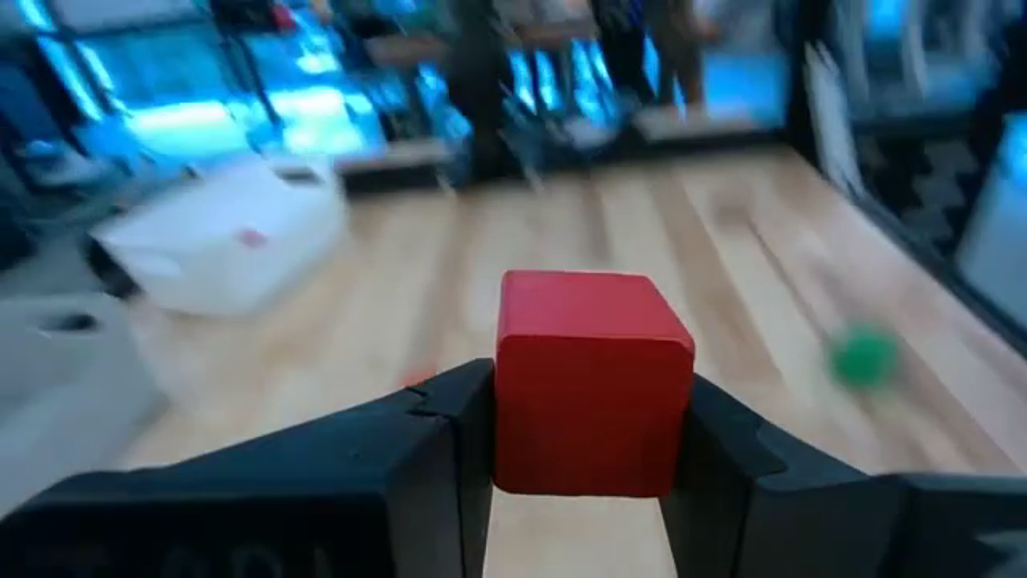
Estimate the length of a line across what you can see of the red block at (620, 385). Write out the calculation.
Real size ≈ 3.0 cm
Opposite edges: (495, 380), (689, 388)
Size in pixels = √((689 - 495)² + (388 - 380)²) = 194 px
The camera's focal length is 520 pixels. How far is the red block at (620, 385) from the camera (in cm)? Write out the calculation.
Distance from the camera = focal length · real size / size in pixels = 520 · 3.0 / 194 = 8.0 cm
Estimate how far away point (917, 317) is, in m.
0.353
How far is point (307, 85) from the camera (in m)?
3.726
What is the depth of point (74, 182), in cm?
317.7
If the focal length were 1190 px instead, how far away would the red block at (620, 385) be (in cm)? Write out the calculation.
Distance from the camera = focal length · real size / size in pixels = 1190 · 3.0 / 194 = 18.4 cm
